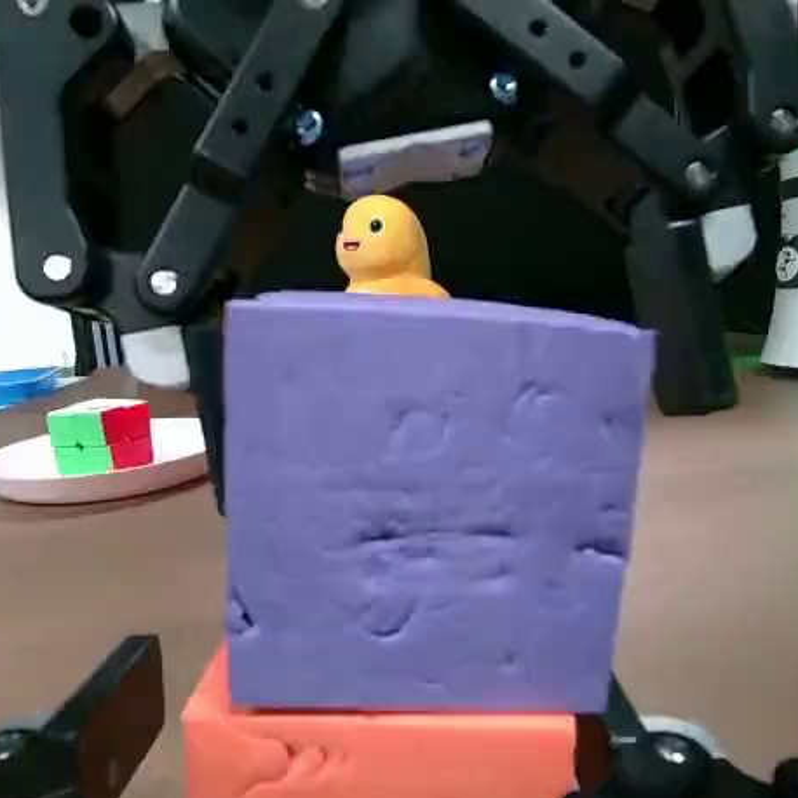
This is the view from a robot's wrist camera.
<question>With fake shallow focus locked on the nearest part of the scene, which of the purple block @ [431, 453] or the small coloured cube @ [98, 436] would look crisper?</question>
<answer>the purple block</answer>
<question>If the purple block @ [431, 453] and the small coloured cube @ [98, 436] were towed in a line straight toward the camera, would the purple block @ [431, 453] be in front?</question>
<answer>yes</answer>
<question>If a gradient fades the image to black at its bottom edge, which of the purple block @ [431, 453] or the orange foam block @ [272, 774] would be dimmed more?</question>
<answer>the orange foam block</answer>
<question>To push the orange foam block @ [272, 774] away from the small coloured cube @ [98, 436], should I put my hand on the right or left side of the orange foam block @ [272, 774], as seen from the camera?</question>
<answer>left</answer>
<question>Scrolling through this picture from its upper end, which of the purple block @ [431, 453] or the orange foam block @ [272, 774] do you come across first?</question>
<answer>the purple block</answer>
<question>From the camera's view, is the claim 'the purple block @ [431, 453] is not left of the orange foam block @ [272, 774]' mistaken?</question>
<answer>no</answer>
